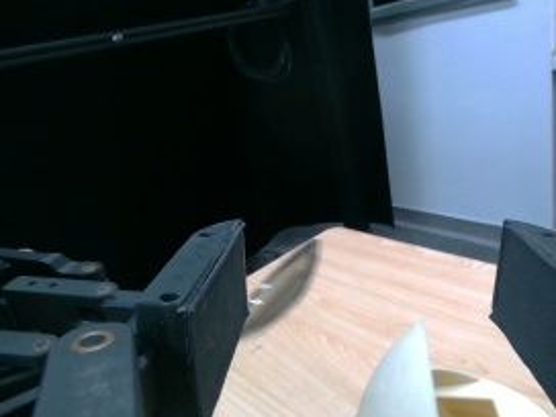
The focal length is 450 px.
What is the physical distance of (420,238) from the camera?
183.9 centimetres

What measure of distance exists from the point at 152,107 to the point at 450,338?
1.249m

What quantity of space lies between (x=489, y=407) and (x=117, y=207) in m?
1.404

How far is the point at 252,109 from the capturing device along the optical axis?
171.4cm

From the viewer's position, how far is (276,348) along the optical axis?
1.785ft

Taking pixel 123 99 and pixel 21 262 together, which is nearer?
pixel 21 262

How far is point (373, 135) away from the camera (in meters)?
1.731

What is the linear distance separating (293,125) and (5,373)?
5.704 ft

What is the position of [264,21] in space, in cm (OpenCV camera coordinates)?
(-4.3, -68.6, 166.7)

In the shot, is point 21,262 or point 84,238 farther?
point 84,238

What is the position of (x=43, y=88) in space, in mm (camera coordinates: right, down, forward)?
(-614, -316, 1268)

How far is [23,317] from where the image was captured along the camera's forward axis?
190 mm

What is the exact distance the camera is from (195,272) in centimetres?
8.6

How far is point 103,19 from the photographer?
1.328m

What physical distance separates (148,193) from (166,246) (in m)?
0.195

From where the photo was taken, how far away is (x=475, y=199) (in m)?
1.709

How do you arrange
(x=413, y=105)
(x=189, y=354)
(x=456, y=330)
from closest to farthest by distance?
(x=189, y=354) < (x=456, y=330) < (x=413, y=105)

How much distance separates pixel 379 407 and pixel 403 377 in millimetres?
15

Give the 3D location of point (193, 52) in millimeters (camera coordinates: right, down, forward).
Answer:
(-275, -519, 1538)

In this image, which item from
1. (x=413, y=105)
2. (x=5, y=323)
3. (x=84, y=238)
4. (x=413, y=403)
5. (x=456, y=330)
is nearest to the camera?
(x=413, y=403)

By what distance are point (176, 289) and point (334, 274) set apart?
0.601 m

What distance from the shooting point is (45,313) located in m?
0.187
